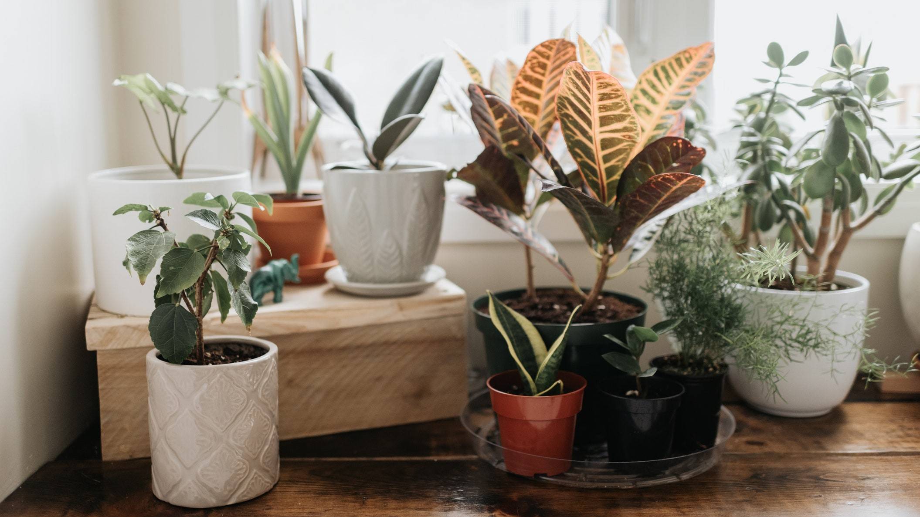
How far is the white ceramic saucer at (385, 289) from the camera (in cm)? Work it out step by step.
Endpoints: (325, 277), (445, 276)
Actual span ≈ 16.1 cm
Apparent span = √((445 − 325)² + (277 − 276)²) = 120 px
Focal length ≈ 740 px
Distance = focal length × actual span ÷ apparent span = 740 × 16.1 ÷ 120 = 99.3 cm
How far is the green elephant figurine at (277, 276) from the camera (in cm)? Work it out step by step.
Endpoints: (248, 283), (298, 270)
Actual span ≈ 6.8 cm
Apparent span = √((298 − 248)² + (283 − 270)²) = 52 px
Distance = focal length × actual span ÷ apparent span = 740 × 6.8 ÷ 52 = 96.8 cm
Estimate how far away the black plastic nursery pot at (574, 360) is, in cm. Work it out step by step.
Endpoints: (473, 320), (644, 320)
Actual span ≈ 21.0 cm
Apparent span = 644 − 473 = 171 px
Distance = focal length × actual span ÷ apparent span = 740 × 21.0 ÷ 171 = 90.9 cm
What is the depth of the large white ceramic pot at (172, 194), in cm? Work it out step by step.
Endpoints: (87, 187), (251, 187)
Actual span ≈ 19.4 cm
Apparent span = 251 − 87 = 164 px
Distance = focal length × actual span ÷ apparent span = 740 × 19.4 ÷ 164 = 87.5 cm
